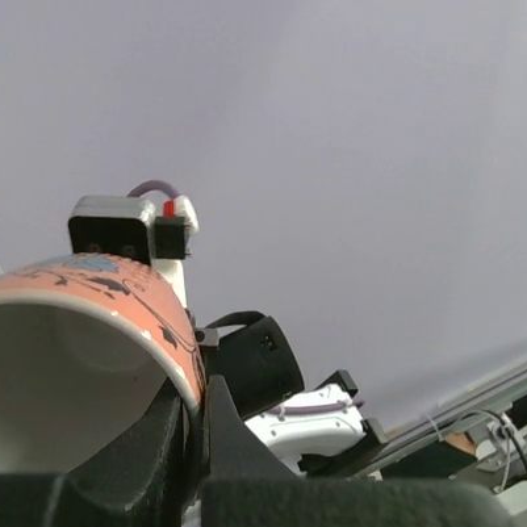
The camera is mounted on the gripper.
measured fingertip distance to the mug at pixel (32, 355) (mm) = 70
